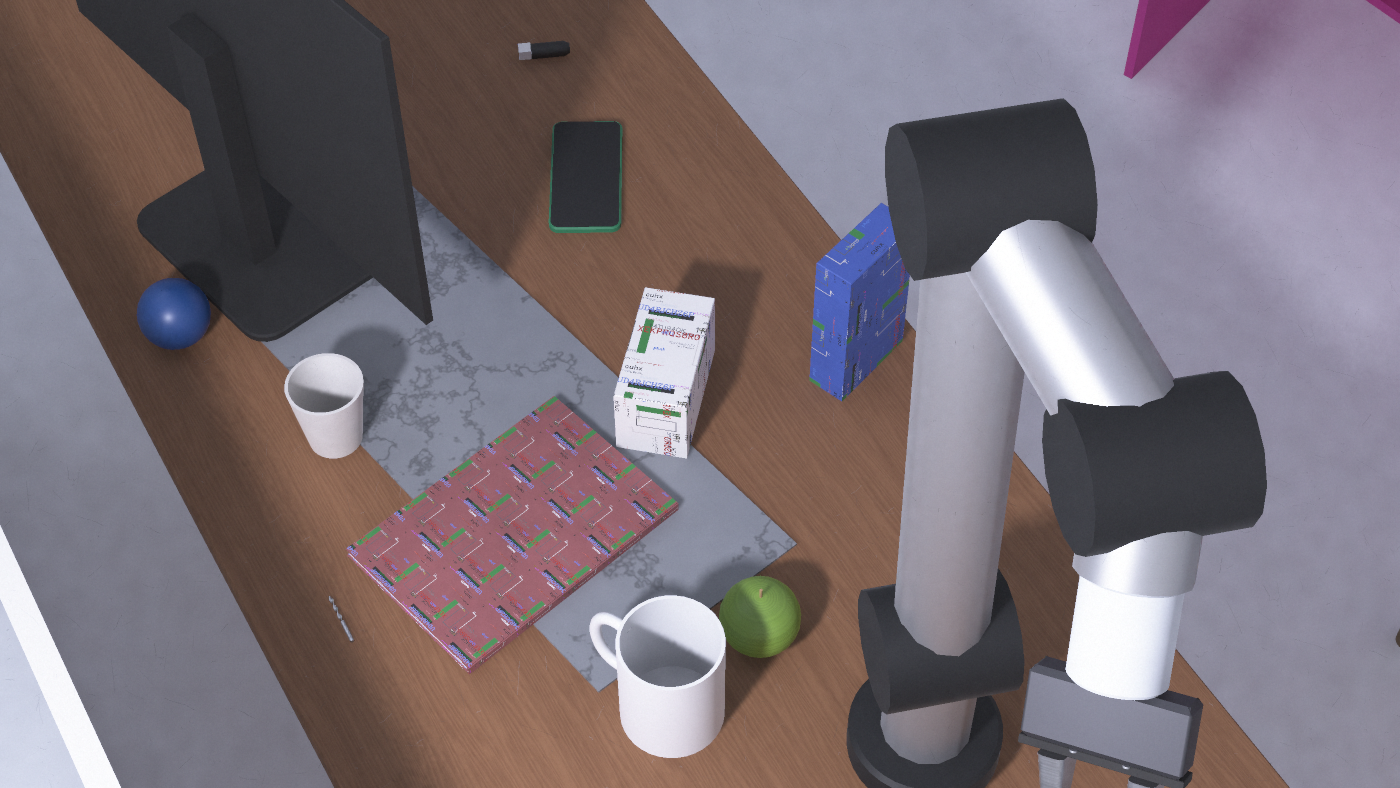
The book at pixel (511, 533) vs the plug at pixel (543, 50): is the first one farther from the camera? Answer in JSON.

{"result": false}

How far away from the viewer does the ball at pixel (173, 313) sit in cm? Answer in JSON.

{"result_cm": 200}

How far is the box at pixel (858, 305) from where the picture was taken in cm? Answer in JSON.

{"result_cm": 191}

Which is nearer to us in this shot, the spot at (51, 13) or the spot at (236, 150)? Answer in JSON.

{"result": "spot at (236, 150)"}

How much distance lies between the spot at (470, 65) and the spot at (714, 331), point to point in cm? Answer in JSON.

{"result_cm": 46}

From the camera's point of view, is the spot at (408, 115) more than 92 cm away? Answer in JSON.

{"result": true}

